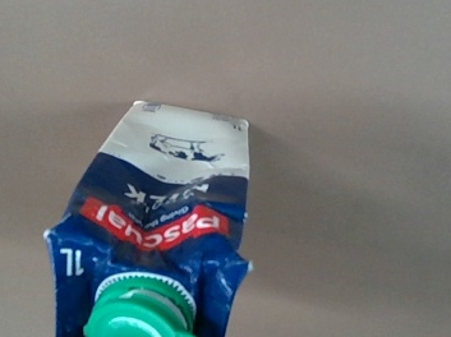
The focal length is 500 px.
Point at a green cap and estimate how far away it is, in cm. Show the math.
Location: (138, 333)
Opposite edges: (84, 328), (192, 328)
Span in the image = 192 - 84 = 108 px
True span ≈ 3.2 cm
Distance from the camera = focal length × true span / span in the image = 500 × 3.2 / 108 = 14.8 cm
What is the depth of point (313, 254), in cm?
34.8
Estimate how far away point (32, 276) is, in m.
0.363
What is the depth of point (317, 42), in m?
0.299
